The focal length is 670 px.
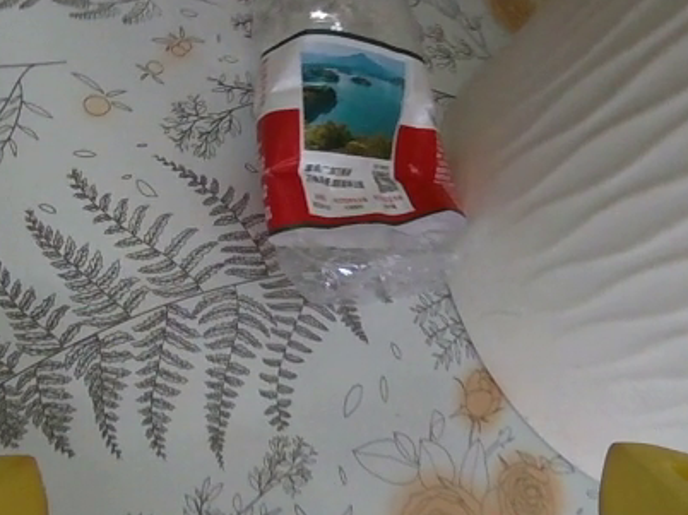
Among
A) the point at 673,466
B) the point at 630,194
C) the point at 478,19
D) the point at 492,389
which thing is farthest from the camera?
the point at 478,19

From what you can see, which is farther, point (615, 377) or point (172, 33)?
point (172, 33)

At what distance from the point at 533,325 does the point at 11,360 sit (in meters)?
0.164

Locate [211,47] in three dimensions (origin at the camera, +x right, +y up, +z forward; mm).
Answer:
(-51, 80, 249)

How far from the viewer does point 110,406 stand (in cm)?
18.9

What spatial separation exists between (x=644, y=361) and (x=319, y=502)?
0.107 meters

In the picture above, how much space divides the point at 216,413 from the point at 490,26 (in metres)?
0.240

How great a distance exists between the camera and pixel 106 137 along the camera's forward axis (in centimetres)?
21.6

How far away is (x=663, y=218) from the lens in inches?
7.09

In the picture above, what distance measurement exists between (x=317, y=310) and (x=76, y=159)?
0.311 ft

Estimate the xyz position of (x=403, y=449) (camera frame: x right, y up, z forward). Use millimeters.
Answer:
(20, -65, 231)

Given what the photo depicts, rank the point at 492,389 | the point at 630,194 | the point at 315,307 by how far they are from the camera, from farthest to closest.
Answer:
1. the point at 492,389
2. the point at 315,307
3. the point at 630,194

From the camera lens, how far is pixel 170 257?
213 millimetres

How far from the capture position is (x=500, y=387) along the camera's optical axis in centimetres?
25.9

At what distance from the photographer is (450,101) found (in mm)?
304

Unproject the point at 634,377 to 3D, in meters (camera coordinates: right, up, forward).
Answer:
(0.088, -0.036, 0.208)

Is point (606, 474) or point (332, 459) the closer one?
point (606, 474)

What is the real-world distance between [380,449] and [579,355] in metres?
0.072

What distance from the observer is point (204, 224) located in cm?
22.3

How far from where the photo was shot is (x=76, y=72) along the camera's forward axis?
218mm

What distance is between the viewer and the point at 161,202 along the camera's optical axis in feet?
0.716

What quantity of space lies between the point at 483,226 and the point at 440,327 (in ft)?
0.140
